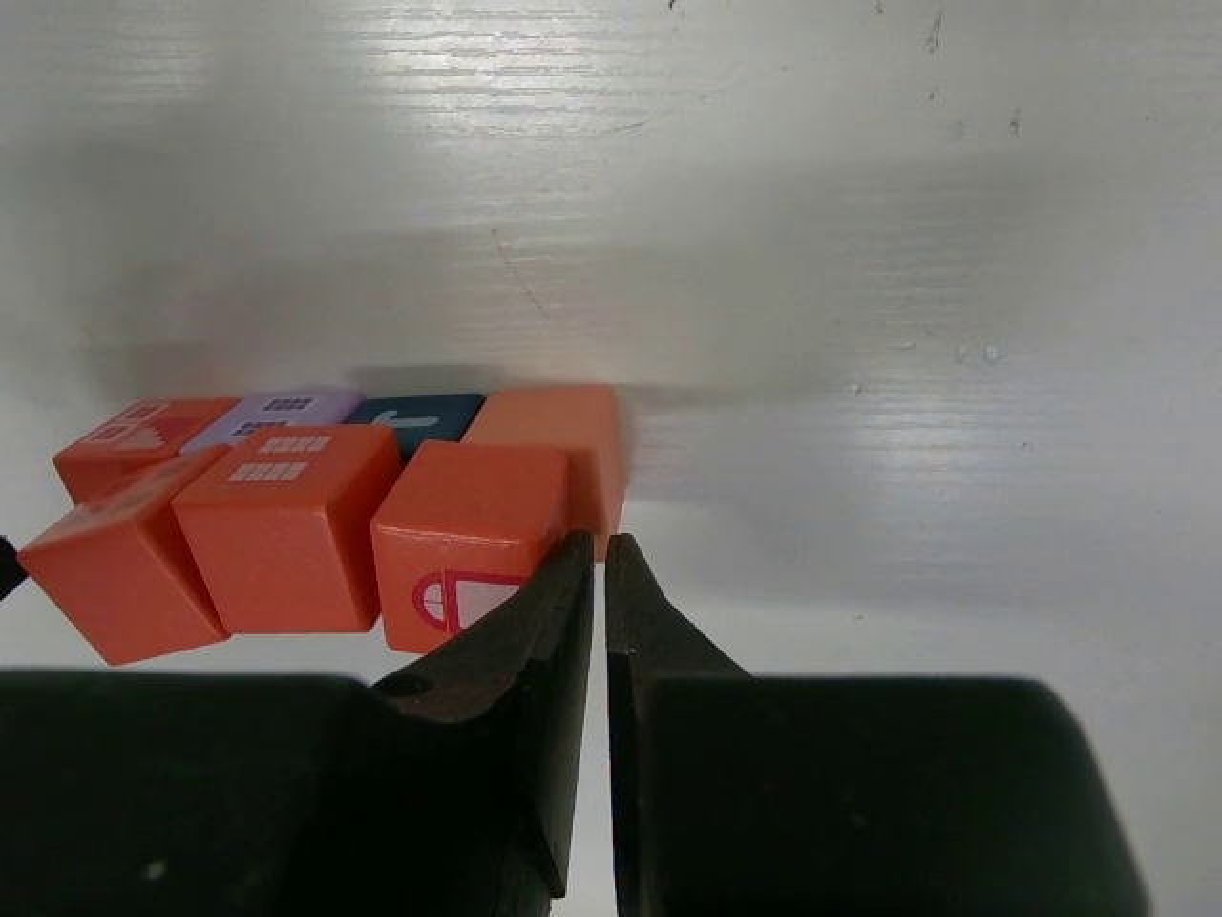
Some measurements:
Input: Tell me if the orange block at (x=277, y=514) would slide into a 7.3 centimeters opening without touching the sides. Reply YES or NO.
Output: YES
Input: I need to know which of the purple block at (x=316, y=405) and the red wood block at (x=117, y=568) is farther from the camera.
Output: the purple block
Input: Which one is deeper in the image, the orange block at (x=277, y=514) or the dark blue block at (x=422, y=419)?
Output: the dark blue block
